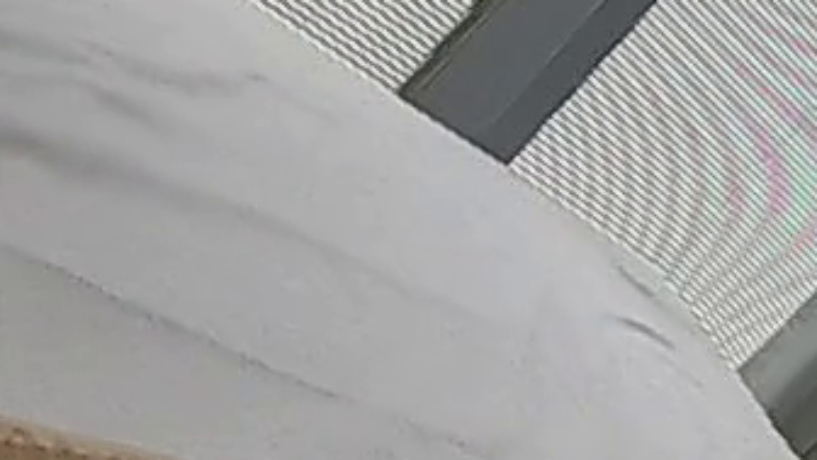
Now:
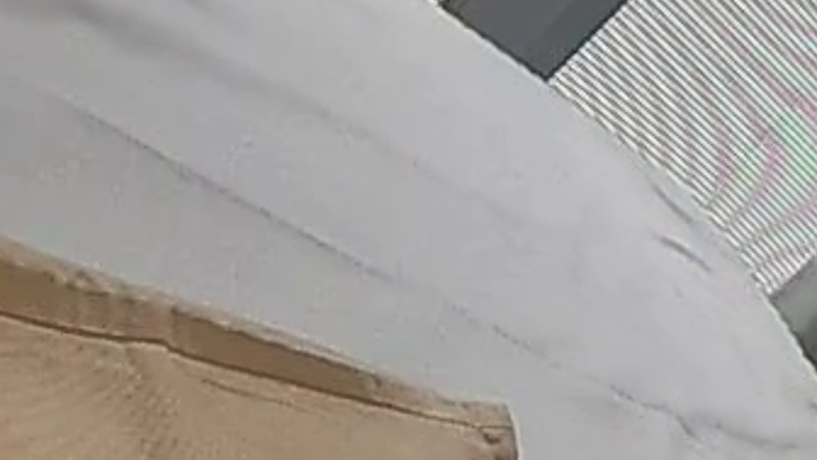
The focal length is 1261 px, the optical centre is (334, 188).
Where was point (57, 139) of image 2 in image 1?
out of view
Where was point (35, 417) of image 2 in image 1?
out of view
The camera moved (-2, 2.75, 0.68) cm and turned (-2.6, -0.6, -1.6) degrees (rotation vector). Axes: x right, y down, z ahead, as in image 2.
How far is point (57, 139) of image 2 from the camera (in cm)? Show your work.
Same point in image 1: out of view, so can't triangulate
Estimated depth ≈ 46.2 cm
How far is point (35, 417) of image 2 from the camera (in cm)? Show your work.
Same point in image 1: out of view, so can't triangulate
Estimated depth ≈ 33.0 cm
